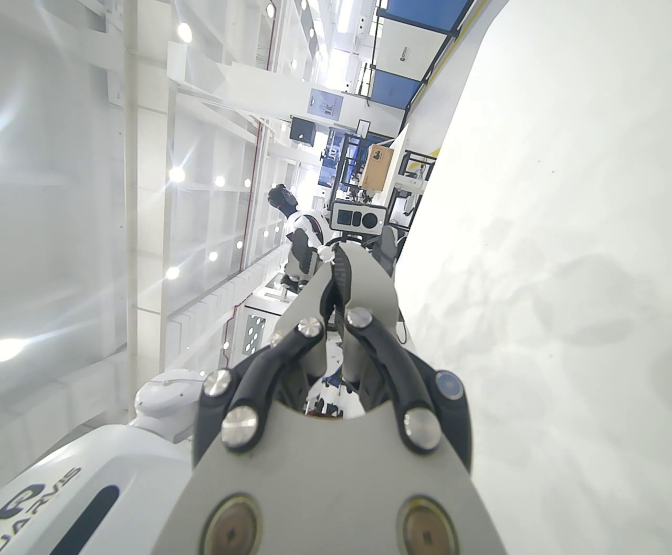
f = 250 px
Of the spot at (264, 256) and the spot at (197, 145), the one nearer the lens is the spot at (197, 145).
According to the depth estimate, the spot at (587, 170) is 182 mm from the camera.
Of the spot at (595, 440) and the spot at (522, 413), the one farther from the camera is the spot at (522, 413).
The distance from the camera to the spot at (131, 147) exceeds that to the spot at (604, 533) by 2743 mm.
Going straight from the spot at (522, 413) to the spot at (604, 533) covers 68 mm.
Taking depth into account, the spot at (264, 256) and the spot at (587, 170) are 6320 mm apart.
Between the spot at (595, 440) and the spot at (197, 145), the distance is 4910 mm.
